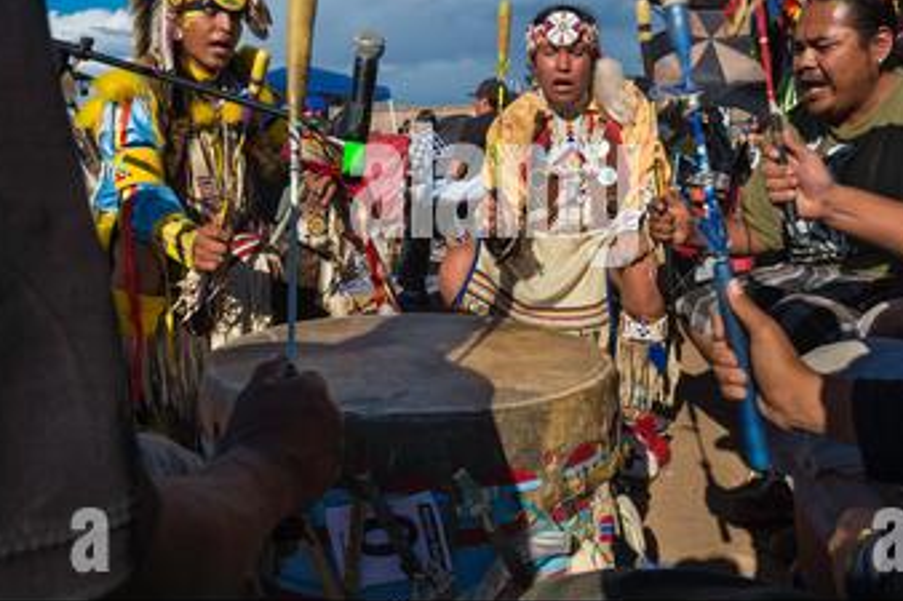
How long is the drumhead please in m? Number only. 0.65
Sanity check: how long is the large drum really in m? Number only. 0.62
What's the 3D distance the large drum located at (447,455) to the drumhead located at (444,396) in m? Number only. 0.10
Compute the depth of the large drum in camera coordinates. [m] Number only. 1.43
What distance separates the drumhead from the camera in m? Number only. 1.50
